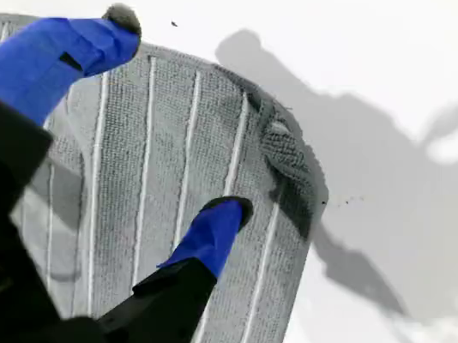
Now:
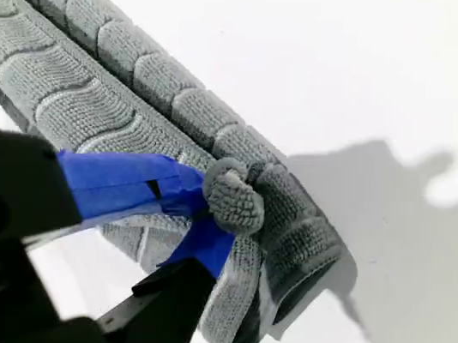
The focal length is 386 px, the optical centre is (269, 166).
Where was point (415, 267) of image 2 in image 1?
out of view
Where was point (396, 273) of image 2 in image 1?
out of view
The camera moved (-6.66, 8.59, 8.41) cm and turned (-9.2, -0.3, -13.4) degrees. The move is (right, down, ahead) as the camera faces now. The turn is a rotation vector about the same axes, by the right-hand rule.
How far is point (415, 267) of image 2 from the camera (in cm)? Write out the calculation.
In image 1: out of view, so can't triangulate
Depth by eye ≈ 14.8 cm
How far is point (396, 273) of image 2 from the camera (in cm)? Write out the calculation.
In image 1: out of view, so can't triangulate
Depth by eye ≈ 15.3 cm
